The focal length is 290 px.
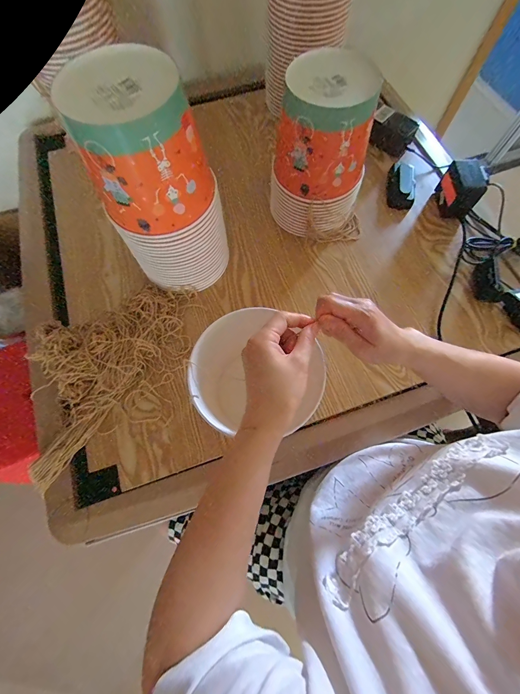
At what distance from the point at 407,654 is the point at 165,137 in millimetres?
467

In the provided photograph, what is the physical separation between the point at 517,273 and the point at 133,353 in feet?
2.325

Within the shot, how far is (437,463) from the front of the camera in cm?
30.4

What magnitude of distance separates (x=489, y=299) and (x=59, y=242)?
0.819 metres

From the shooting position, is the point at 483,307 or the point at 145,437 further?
the point at 483,307

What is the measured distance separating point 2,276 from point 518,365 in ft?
4.126

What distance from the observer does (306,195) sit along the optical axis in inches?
18.80

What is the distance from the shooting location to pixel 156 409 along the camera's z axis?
457 mm

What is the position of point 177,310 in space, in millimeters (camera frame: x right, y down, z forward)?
(-145, -64, 504)

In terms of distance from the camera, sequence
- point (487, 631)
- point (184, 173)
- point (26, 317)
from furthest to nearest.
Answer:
point (26, 317), point (184, 173), point (487, 631)

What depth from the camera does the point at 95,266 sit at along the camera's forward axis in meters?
0.551

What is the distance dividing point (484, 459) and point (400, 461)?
12.8 centimetres

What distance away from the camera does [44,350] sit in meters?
0.456

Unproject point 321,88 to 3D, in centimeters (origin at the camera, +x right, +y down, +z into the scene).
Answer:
(8.4, -35.6, 39.4)

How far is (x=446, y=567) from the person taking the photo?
21.4cm

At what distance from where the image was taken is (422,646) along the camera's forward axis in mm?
177

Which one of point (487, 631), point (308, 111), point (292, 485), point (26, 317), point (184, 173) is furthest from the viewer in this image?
point (26, 317)

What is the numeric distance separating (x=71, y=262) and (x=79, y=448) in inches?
13.84

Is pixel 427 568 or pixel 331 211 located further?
pixel 331 211

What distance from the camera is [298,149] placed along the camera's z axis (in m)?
0.428

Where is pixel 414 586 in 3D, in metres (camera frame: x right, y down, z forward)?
(0.115, 0.178, 0.213)

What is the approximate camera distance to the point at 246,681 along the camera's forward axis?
18.7 cm
